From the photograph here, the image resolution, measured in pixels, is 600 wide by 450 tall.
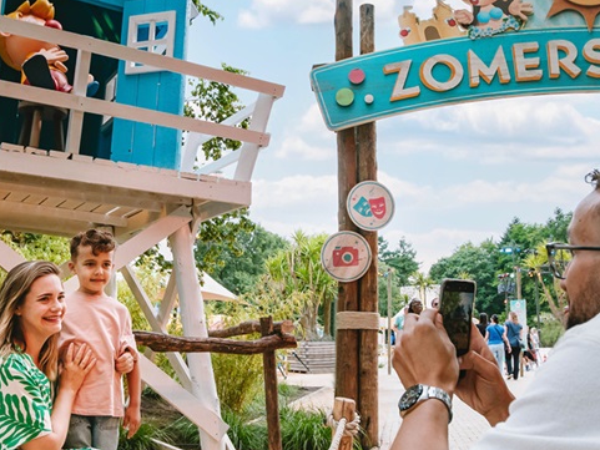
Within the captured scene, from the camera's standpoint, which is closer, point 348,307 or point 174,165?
point 174,165

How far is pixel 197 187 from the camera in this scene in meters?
5.70

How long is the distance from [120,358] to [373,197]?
4147 mm

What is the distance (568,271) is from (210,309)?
2380 cm

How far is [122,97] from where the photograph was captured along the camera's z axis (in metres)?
6.26

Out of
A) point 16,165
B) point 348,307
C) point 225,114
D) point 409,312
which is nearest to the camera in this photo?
point 409,312

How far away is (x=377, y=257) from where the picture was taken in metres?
8.09

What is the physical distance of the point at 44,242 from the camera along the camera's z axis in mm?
11346

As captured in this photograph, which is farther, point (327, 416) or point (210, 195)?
point (327, 416)

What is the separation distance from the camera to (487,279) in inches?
2934

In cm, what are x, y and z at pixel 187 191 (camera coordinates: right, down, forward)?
(-92, -28, 565)

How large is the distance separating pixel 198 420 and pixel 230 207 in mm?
1799

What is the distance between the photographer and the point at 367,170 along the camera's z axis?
26.8ft

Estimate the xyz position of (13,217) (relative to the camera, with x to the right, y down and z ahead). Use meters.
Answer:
(-2.73, -0.07, 6.54)

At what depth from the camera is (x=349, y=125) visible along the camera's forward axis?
8.13 metres

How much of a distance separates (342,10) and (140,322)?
18.0 ft

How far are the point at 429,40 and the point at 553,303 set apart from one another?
44142 mm

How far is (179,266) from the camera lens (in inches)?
240

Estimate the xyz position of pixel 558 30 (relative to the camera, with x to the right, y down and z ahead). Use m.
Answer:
(3.02, -2.29, 8.30)

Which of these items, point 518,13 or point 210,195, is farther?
point 518,13

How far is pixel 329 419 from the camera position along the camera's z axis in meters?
6.95

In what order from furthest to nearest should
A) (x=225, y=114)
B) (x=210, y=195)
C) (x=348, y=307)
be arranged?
(x=225, y=114) > (x=348, y=307) > (x=210, y=195)

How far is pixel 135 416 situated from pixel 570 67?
6363 millimetres
